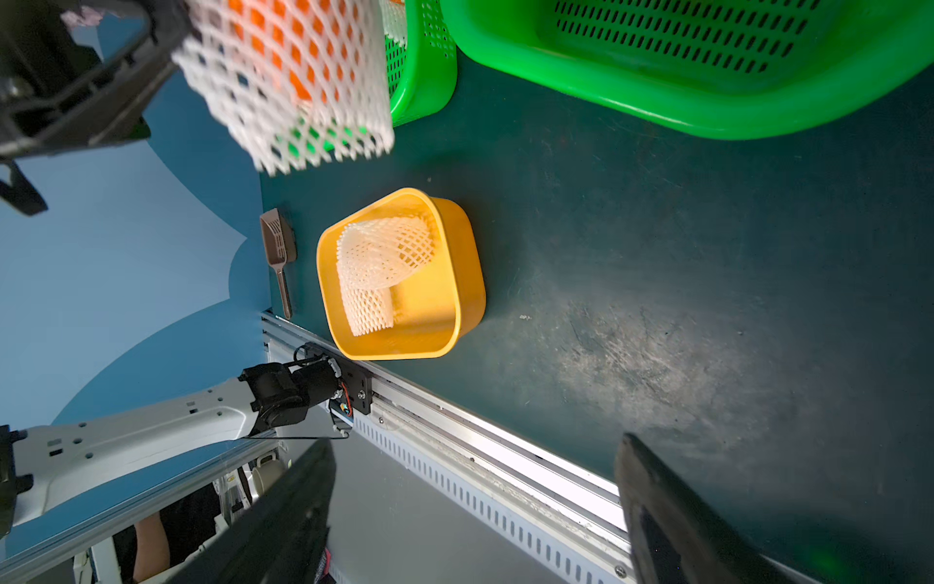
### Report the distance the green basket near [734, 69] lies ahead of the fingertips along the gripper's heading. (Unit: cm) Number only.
18.8

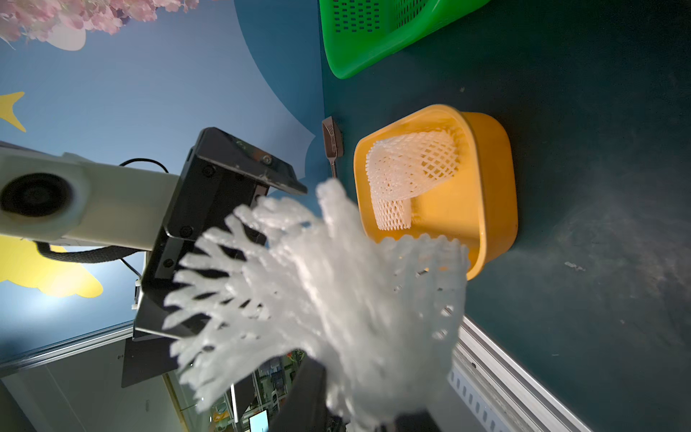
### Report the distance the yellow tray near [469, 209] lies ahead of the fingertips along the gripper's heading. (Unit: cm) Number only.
19.3

